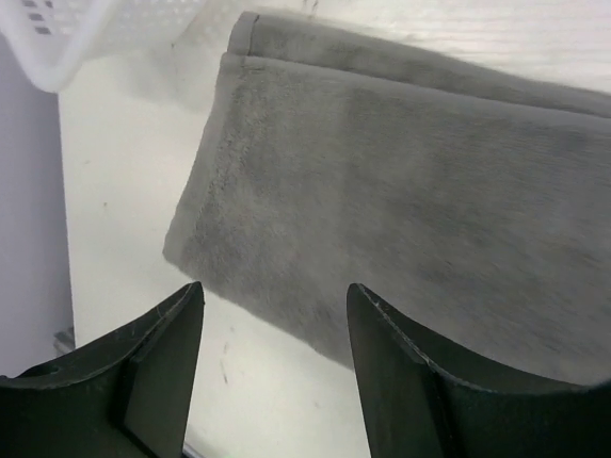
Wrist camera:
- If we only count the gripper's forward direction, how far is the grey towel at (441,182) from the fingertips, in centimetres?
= 8.8
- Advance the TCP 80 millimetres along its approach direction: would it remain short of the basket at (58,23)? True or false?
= True.
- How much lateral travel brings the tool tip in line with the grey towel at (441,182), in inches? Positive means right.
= 3.5
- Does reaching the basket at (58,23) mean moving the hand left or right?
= left
